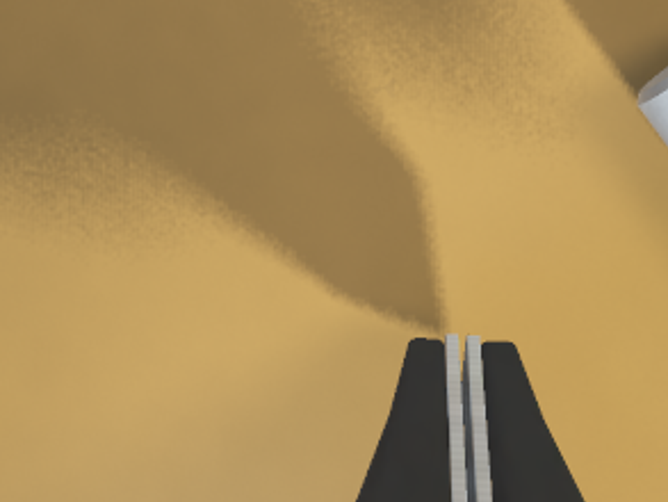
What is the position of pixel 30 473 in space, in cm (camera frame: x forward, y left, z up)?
(16.9, 5.1, -3.7)

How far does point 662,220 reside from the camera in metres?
0.12

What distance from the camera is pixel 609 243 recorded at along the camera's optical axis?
0.12 m

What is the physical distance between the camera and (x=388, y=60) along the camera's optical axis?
128mm

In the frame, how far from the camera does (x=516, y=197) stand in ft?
0.42

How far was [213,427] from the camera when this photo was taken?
154 millimetres

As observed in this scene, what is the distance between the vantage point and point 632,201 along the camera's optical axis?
0.12 metres

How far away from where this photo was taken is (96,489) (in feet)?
0.54

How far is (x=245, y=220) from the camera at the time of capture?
0.14m

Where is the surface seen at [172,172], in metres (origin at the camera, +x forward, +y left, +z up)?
(0.143, 0.023, 0.011)

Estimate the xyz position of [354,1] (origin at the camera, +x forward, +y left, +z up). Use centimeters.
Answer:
(12.7, -0.3, 3.2)

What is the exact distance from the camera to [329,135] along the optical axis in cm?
13.4

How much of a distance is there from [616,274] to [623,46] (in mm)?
29
